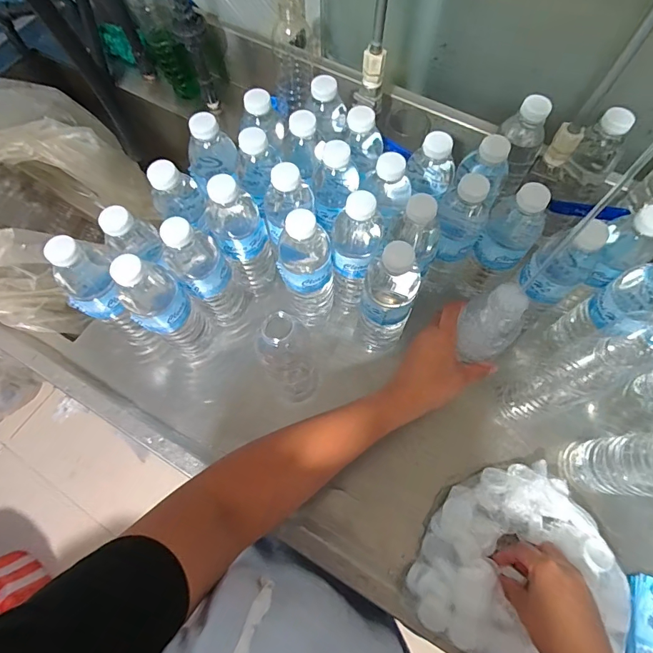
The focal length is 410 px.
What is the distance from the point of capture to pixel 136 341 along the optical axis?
0.59 meters

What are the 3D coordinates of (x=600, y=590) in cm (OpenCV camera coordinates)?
(28.7, 27.7, 43.2)

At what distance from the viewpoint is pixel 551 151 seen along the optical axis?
1.578 ft

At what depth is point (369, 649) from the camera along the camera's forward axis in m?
0.37

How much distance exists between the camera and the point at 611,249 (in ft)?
1.52

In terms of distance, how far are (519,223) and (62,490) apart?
1.58 meters

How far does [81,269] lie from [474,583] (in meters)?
0.53

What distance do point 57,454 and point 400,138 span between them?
1.49m

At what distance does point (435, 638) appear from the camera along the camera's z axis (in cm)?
44.7

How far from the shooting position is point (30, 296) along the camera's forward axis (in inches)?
23.05

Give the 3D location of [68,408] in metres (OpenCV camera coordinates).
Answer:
(-0.903, 0.287, 1.444)

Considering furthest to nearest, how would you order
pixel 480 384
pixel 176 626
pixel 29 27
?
pixel 29 27, pixel 480 384, pixel 176 626

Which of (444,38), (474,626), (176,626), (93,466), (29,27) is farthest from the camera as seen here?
(93,466)

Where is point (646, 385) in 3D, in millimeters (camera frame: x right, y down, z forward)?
(413, 76, 530)

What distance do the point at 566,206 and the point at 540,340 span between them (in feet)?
0.62

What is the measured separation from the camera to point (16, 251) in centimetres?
57.1

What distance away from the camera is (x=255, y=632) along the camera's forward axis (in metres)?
0.26

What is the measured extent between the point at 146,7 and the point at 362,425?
0.75 meters

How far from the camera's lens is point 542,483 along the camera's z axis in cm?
46.5

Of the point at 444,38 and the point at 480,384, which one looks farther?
the point at 444,38

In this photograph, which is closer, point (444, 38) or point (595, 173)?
point (595, 173)

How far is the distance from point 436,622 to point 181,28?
0.85 meters
